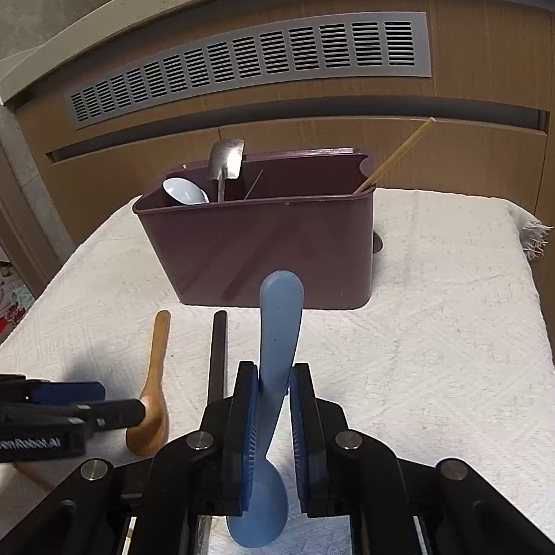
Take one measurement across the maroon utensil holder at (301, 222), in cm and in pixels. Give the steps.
True size ≈ 13.3 cm
Edge pixels: (253, 155), (253, 306)
Apparent size = 306 - 155 = 151 px
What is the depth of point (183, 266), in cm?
28.7
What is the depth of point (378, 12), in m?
0.282
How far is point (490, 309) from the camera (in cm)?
24.6
